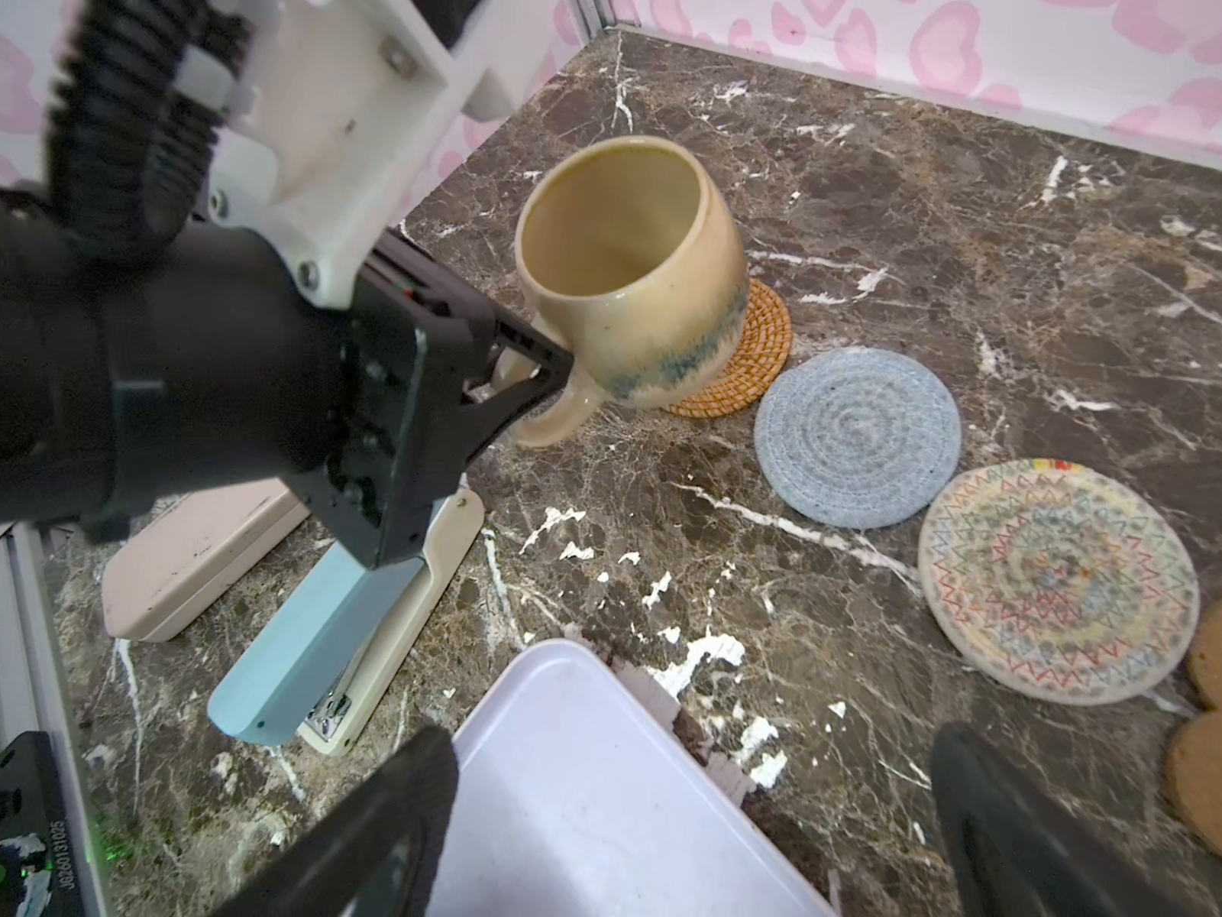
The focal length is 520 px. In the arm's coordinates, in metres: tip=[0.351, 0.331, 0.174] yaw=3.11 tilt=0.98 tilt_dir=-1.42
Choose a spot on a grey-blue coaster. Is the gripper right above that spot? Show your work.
Grey-blue coaster: at (857, 436)
Spot straight below the gripper: (779, 750)
Offset right in the picture: about 0.056 m
Offset up in the picture: about 0.142 m
Picture right, in the arm's axes = (cos(yaw), sin(yaw)) = (cos(3.11), sin(3.11)) = (-1.000, 0.032)
Picture up, in the arm's axes = (-sin(yaw), cos(yaw)) = (-0.032, -1.000)
Move = offset right * picture right + offset up * picture up = 0.056 * (-1.000, 0.032) + 0.142 * (-0.032, -1.000) = (-0.061, -0.140) m
Goal = tip + move = (0.351, 0.331) + (-0.061, -0.140) = (0.290, 0.191) m
Length of the move = sqrt((-0.061)^2 + (-0.140)^2) = 0.153 m
Lined up (within 0.02 m)? 0.153 >= 0.02, so no
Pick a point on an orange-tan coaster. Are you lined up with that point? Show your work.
Orange-tan coaster: at (761, 350)
Spot straight below the gripper: (779, 750)
Offset right in the picture: about 0.008 m (measured in the arm's xy plane; from this camera angle, the point appears left of the landing spot)
Offset up in the picture: about 0.207 m
Picture right, in the arm's axes = (cos(yaw), sin(yaw)) = (cos(3.11), sin(3.11)) = (-1.000, 0.032)
Picture up, in the arm's axes = (-sin(yaw), cos(yaw)) = (-0.032, -1.000)
Move = offset right * picture right + offset up * picture up = 0.008 * (-1.000, 0.032) + 0.207 * (-0.032, -1.000) = (-0.015, -0.207) m
Goal = tip + move = (0.351, 0.331) + (-0.015, -0.207) = (0.336, 0.124) m
Length of the move = sqrt((-0.015)^2 + (-0.207)^2) = 0.208 m
Lined up (within 0.02 m)? 0.208 >= 0.02, so no
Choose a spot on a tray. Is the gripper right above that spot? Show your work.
Tray: at (596, 793)
Spot straight below the gripper: (779, 750)
Offset right in the picture: about -0.089 m
Offset up in the picture: about -0.016 m
Picture right, in the arm's axes = (cos(yaw), sin(yaw)) = (cos(3.11), sin(3.11)) = (-1.000, 0.032)
Picture up, in the arm's axes = (-sin(yaw), cos(yaw)) = (-0.032, -1.000)
Move = offset right * picture right + offset up * picture up = -0.089 * (-1.000, 0.032) + (-0.016) * (-0.032, -1.000) = (0.090, 0.013) m
Goal = tip + move = (0.351, 0.331) + (0.090, 0.013) = (0.441, 0.344) m
Length of the move = sqrt(0.090^2 + 0.013^2) = 0.091 m
Lined up (within 0.02 m)? 0.091 >= 0.02, so no
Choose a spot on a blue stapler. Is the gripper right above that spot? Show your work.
Blue stapler: at (334, 635)
Spot straight below the gripper: (779, 750)
Offset right in the picture: about -0.217 m
Offset up in the picture: about 0.050 m
Picture right, in the arm's axes = (cos(yaw), sin(yaw)) = (cos(3.11), sin(3.11)) = (-1.000, 0.032)
Picture up, in the arm's axes = (-sin(yaw), cos(yaw)) = (-0.032, -1.000)
Move = offset right * picture right + offset up * picture up = -0.217 * (-1.000, 0.032) + 0.050 * (-0.032, -1.000) = (0.215, -0.057) m
Goal = tip + move = (0.351, 0.331) + (0.215, -0.057) = (0.566, 0.274) m
Length of the move = sqrt(0.215^2 + (-0.057)^2) = 0.222 m
Lined up (within 0.02 m)? 0.222 >= 0.02, so no
